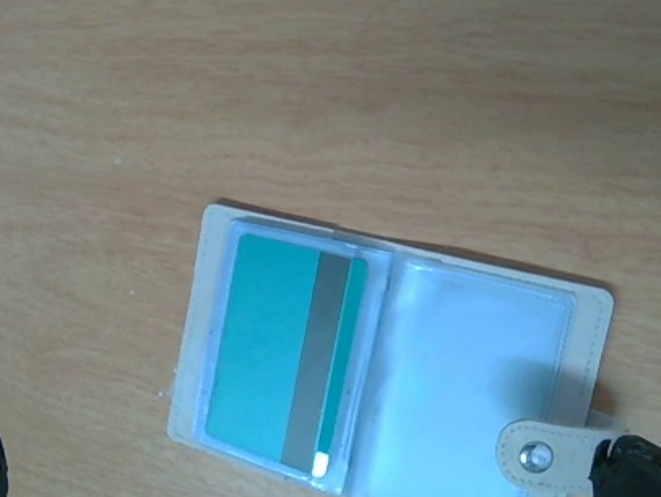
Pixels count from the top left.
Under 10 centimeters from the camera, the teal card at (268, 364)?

No

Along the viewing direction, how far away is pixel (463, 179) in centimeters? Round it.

23 centimeters

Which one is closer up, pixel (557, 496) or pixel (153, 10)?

Pixel (557, 496)

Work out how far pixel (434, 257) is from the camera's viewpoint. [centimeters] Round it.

23 centimeters

